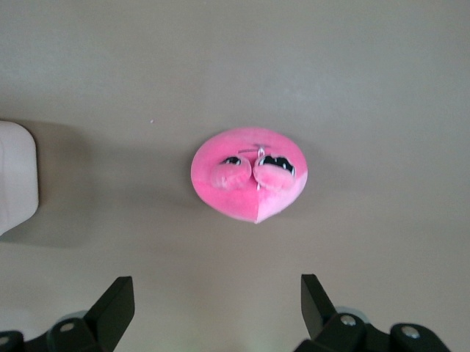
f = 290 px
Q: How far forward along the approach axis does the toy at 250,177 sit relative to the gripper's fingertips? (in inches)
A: 8.1 inches
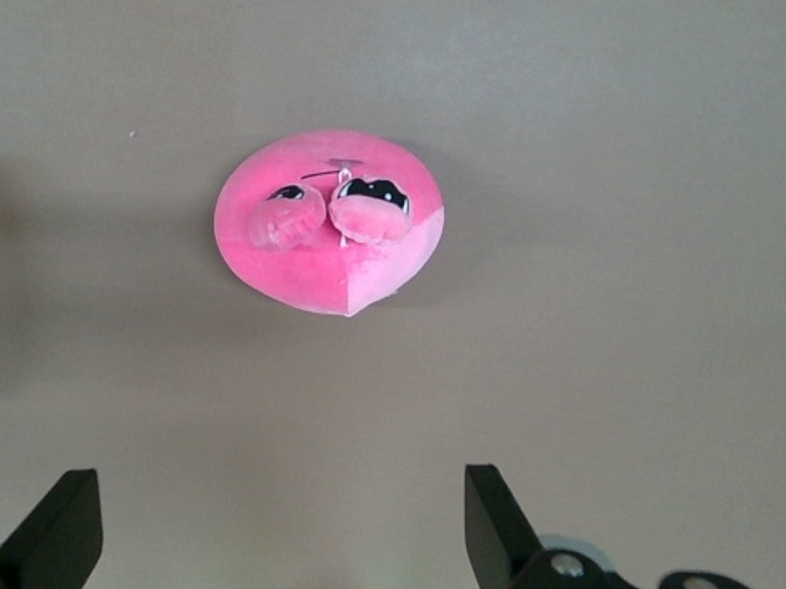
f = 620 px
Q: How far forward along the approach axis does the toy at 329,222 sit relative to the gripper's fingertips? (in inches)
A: 11.0 inches
